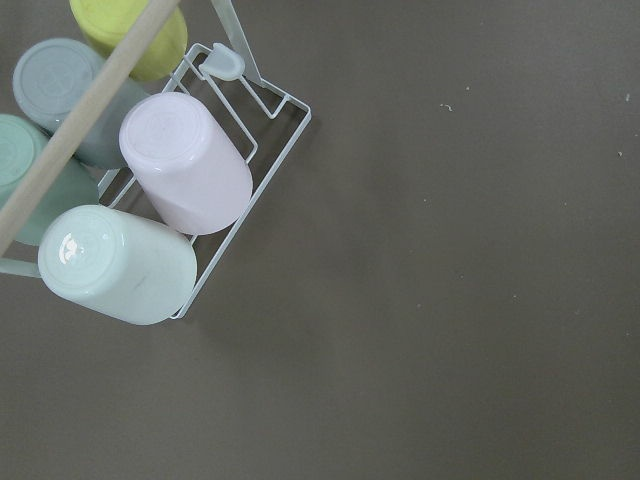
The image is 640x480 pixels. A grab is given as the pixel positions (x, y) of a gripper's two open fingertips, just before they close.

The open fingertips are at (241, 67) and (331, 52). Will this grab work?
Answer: No

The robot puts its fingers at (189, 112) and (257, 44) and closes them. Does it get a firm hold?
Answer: No

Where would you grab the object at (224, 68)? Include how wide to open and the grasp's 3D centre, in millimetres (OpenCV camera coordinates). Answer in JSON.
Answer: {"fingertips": [[207, 45], [254, 127]], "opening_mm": 66, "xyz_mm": [-59, -103, 306]}

